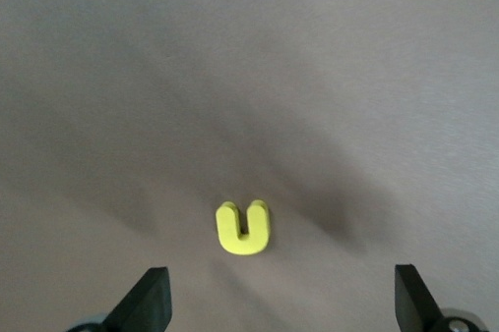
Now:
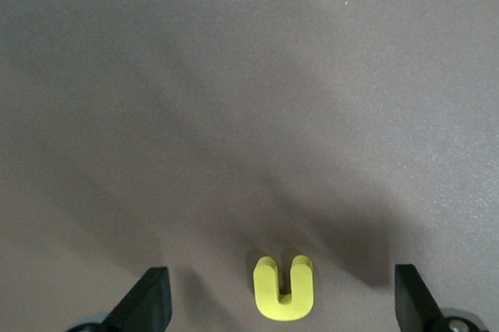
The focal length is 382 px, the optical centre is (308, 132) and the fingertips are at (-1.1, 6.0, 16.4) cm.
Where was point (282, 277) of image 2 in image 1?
[242, 217]
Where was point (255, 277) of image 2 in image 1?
[218, 217]
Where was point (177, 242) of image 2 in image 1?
[157, 189]
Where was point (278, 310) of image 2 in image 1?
[237, 245]
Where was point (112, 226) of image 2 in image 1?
[100, 178]
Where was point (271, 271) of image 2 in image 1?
[231, 212]
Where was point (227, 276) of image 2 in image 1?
[196, 216]
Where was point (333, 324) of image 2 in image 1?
[287, 258]
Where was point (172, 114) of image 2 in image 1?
[163, 84]
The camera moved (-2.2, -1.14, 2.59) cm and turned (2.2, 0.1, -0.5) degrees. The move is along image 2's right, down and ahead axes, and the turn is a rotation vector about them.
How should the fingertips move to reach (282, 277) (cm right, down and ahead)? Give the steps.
In image 1: (242, 217)
Lens distortion: small
Corrected for the turn = (242, 217) rotated by (-2.2, -0.1, 0.5) degrees = (240, 232)
Disparity in y = 232 - 277 = -45 px
Pixels from centre = 232 - 132 = 100 px
Depth = (focal length * move down - pixels from centre * move ahead) / disparity = (382 * (-1.14) - 100 * 2.59) / (-45) = (-435.48 - 259) / (-45) = -694.48 / (-45) = 15.4 cm
Right of the camera = (x - centre x) * depth / focal length = (282 - 308) * 15.4 / 382 = -1.0 cm
Down from the camera = (y - centre y) * depth / focal length = (277 - 132) * 15.4 / 382 = 5.8 cm
Offset = (right, down, depth) - fingertips = (-1.0, 5.8, 15.4) - (-1.1, 6.0, 16.4) = (0.1, -0.2, -1.0) cm
Between the fingers? yes
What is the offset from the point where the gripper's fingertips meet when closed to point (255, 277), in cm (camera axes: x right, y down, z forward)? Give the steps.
In image 1: (218, 217)
Lens distortion: small
Corrected for the turn = (218, 217) rotated by (-2.2, -0.1, 0.5) degrees = (216, 232)
Disparity in y = 232 - 277 = -45 px
Pixels from centre = 232 - 132 = 100 px
Depth = (focal length * move down - pixels from centre * move ahead) / disparity = (382 * (-1.14) - 100 * 2.59) / (-45) = (-435.48 - 259) / (-45) = -694.48 / (-45) = 15.4 cm
Right of the camera = (x - centre x) * depth / focal length = (255 - 308) * 15.4 / 382 = -2.1 cm
Down from the camera = (y - centre y) * depth / focal length = (277 - 132) * 15.4 / 382 = 5.8 cm
Offset = (right, down, depth) - fingertips = (-2.1, 5.8, 15.4) - (-1.1, 6.0, 16.4) = (-1.0, -0.2, -1.0) cm
Between the fingers? yes
